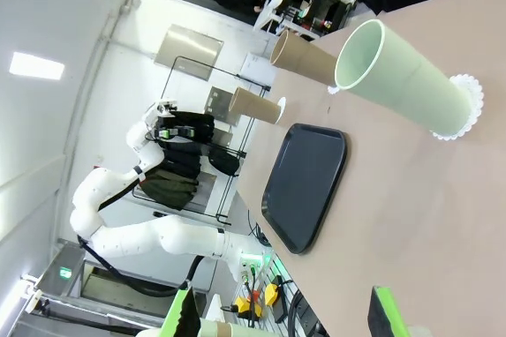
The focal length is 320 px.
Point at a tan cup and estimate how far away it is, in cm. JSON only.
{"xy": [294, 55], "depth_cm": 61.4}
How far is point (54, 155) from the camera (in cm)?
323.4
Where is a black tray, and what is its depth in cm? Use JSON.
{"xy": [312, 156], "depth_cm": 71.2}
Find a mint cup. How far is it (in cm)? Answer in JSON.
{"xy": [381, 68], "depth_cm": 27.6}
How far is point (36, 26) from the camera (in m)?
1.81
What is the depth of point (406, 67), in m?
0.28
